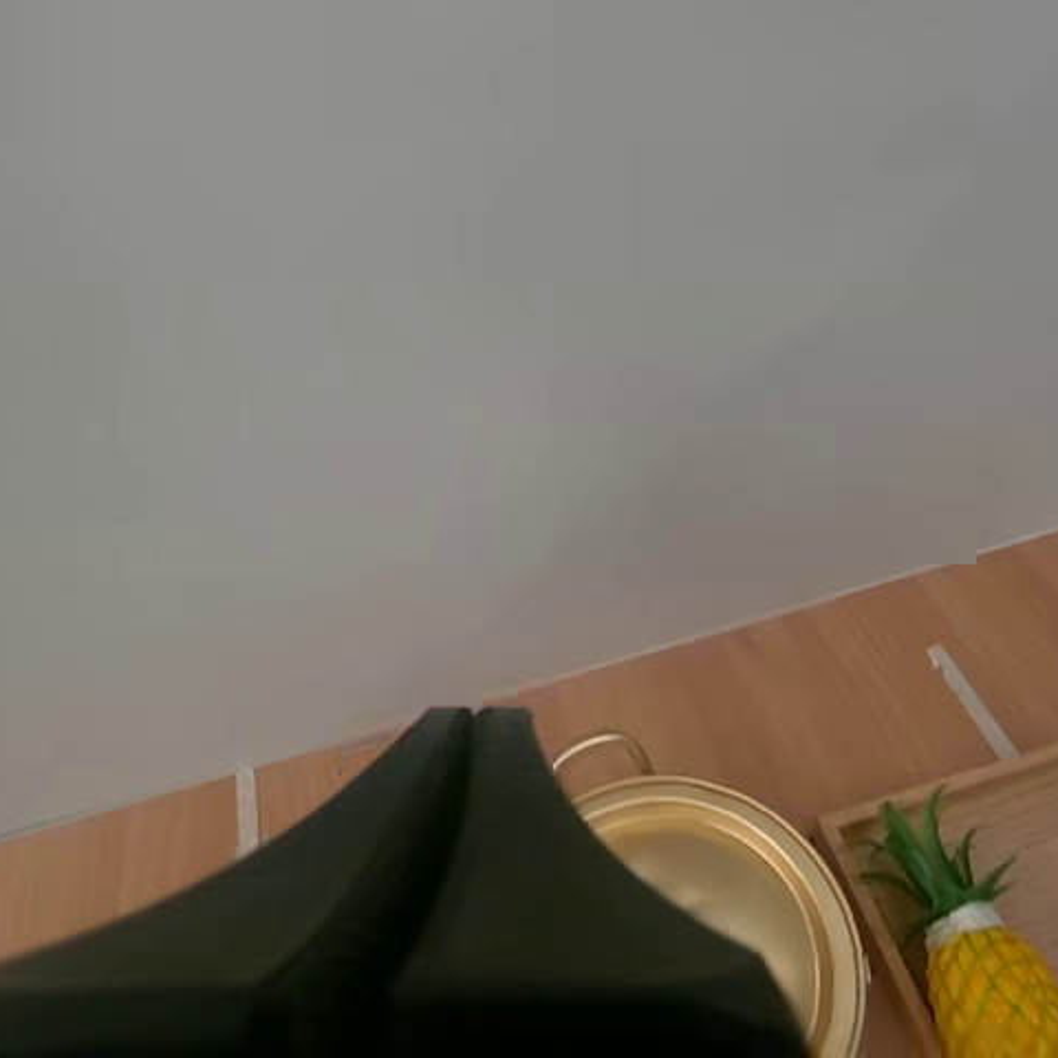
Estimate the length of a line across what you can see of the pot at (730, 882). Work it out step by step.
Actual size ≈ 14.3 cm
Opposite edges: (639, 775), (868, 1005)
Size in pixels = √((868 - 639)² + (1005 - 775)²) = 325 px
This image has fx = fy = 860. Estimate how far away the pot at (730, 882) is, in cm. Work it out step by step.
Distance = focal length × actual size / size in pixels = 860 × 14.3 / 325 = 37.8 cm
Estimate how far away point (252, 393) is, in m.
0.348
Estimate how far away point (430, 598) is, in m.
0.478
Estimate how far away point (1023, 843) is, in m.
0.462
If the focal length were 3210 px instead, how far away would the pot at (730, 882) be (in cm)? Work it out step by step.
Distance = focal length × actual size / size in pixels = 3210 × 14.3 / 325 = 141.2 cm
